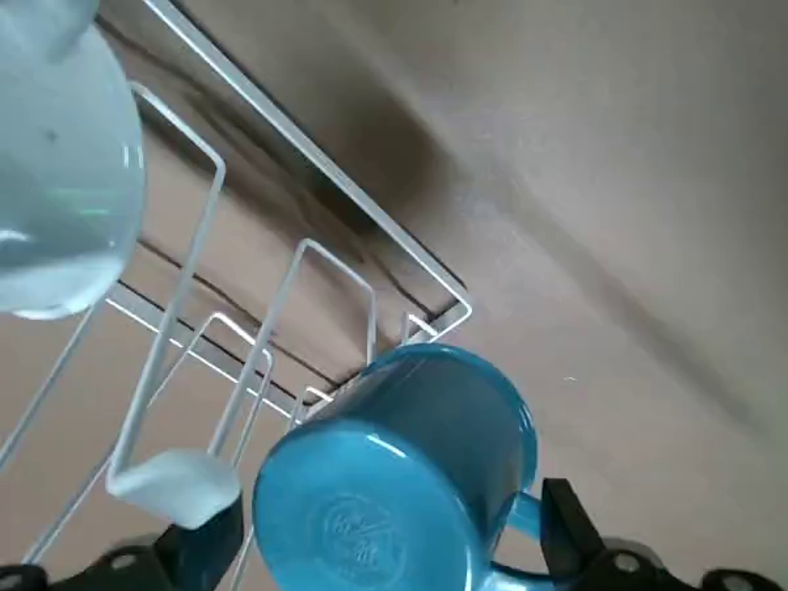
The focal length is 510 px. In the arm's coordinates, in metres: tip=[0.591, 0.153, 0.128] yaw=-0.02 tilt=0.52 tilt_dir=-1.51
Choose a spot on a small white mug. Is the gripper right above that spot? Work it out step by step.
Small white mug: at (58, 184)
Spot straight below the gripper: (394, 486)
Error right in the picture ≈ -0.059 m
Error up in the picture ≈ 0.098 m
Picture right, in the arm's axes = (cos(yaw), sin(yaw)) = (cos(-0.02), sin(-0.02)) = (1.000, -0.020)
Picture up, in the arm's axes = (-sin(yaw), cos(yaw)) = (0.020, 1.000)
Move = error right × picture right + error up × picture up = -0.059 × (1.000, -0.020) + 0.098 × (0.020, 1.000) = (-0.057, 0.099) m
Target = tip + move = (0.591, 0.153) + (-0.057, 0.099) = (0.534, 0.252) m
Distance to move = √((-0.057)² + 0.099²) = 0.114 m
Lined up (within 0.02 m)? 0.114 ≥ 0.02, so no
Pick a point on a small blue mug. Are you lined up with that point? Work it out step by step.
Small blue mug: at (394, 492)
Spot straight below the gripper: (394, 486)
Error right in the picture ≈ 0.001 m
Error up in the picture ≈ 0.027 m
Picture right, in the arm's axes = (cos(yaw), sin(yaw)) = (cos(-0.02), sin(-0.02)) = (1.000, -0.020)
Picture up, in the arm's axes = (-sin(yaw), cos(yaw)) = (0.020, 1.000)
Move = error right × picture right + error up × picture up = 0.001 × (1.000, -0.020) + 0.027 × (0.020, 1.000) = (0.002, 0.027) m
Target = tip + move = (0.591, 0.153) + (0.002, 0.027) = (0.593, 0.180) m
Distance to move = √(0.002² + 0.027²) = 0.027 m
Lined up (within 0.02 m)? 0.027 ≥ 0.02, so no
